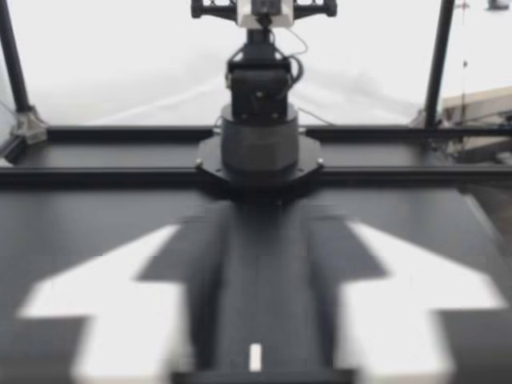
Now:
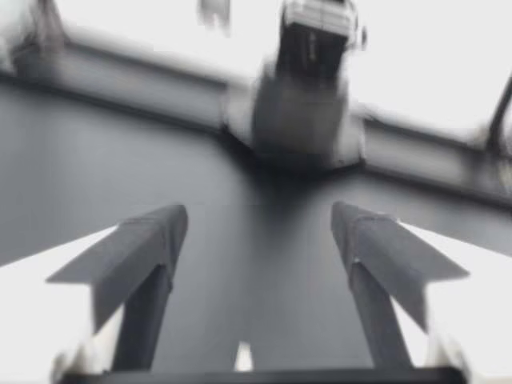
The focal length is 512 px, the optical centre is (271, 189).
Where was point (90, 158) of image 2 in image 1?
[97, 224]
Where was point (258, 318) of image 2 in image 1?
[263, 319]
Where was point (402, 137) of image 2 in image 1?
[354, 136]
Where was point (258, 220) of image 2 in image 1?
[246, 241]
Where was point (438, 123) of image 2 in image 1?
[382, 115]
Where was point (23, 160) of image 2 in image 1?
[43, 241]
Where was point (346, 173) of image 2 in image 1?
[310, 181]
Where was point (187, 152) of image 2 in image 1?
[175, 198]
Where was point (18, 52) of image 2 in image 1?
[7, 148]
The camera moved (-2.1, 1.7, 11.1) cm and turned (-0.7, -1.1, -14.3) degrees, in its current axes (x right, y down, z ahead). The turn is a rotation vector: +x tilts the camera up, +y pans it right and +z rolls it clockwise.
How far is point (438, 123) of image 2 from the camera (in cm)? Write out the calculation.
In image 1: (382, 115)
Lens distortion: small
Corrected for the turn = (382, 115) rotated by (0.7, 1.1, 14.3) degrees = (408, 139)
Shift in x = 408 - 438 = -30 px
Pixels from centre = 408 - 271 = 137 px
Depth = (focal length * move right - pixels from centre * move ahead) / shift = (512 * (-2.1) - 137 * 11.1) / (-30) = (-1075.2 - 1520.7) / (-30) = -2595.9 / (-30) = 86.5 cm
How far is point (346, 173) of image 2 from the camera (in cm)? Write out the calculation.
In image 1: (310, 181)
Lens distortion: small
Corrected for the turn = (310, 181) rotated by (0.7, 1.1, 14.3) degrees = (321, 186)
Shift in x = 321 - 346 = -25 px
Pixels from centre = 321 - 271 = 50 px
Depth = (focal length * move right - pixels from centre * move ahead) / shift = (512 * (-2.1) - 50 * 11.1) / (-25) = (-1075.2 - 555) / (-25) = -1630.2 / (-25) = 65.2 cm
